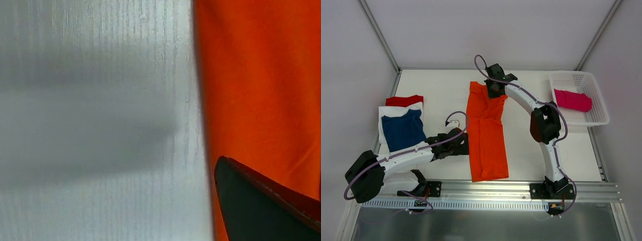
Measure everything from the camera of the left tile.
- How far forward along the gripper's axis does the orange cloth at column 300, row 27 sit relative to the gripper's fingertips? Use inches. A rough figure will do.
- 2 in
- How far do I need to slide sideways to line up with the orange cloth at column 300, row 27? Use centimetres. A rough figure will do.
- right by 8 cm
